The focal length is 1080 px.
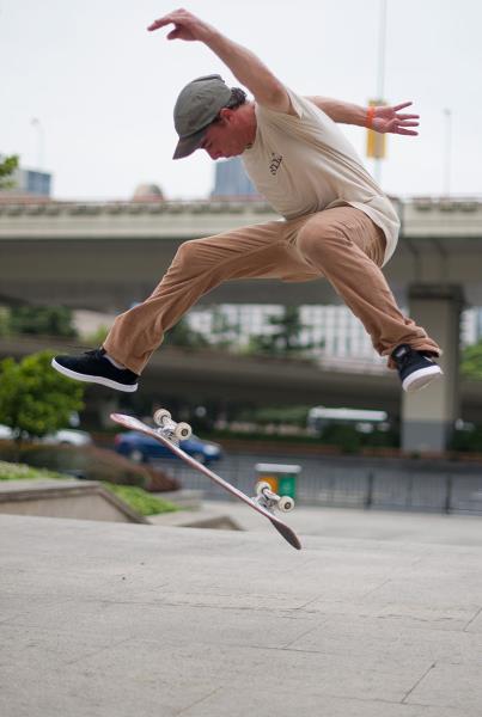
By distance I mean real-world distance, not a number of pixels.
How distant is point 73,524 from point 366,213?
634 centimetres

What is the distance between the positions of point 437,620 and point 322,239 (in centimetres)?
208

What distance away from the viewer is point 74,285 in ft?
177

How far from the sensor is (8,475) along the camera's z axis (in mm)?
18203

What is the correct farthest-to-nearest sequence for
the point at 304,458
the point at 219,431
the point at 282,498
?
the point at 219,431, the point at 304,458, the point at 282,498

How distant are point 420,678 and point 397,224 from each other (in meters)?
2.50

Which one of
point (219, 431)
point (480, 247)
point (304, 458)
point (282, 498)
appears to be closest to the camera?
point (282, 498)

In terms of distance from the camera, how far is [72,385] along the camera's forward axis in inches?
931

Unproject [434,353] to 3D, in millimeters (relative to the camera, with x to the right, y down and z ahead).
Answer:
(946, -26, 5289)

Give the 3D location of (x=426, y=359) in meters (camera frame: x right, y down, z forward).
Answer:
(0.90, 0.00, 5.26)

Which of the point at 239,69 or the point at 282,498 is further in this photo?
the point at 282,498

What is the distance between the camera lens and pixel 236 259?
5.93 metres

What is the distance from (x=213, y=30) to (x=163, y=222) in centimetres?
4179

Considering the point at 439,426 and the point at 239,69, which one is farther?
the point at 439,426

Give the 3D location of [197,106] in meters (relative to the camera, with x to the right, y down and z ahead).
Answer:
(-0.21, -1.21, 5.21)

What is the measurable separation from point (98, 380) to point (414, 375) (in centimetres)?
185

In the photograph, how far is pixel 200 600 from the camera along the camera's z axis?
6.12 metres

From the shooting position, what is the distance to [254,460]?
174ft

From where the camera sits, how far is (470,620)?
5.64 m

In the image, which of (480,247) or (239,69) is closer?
(239,69)

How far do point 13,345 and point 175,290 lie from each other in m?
63.8

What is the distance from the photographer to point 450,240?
43.4 m

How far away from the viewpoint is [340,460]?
53.5 m
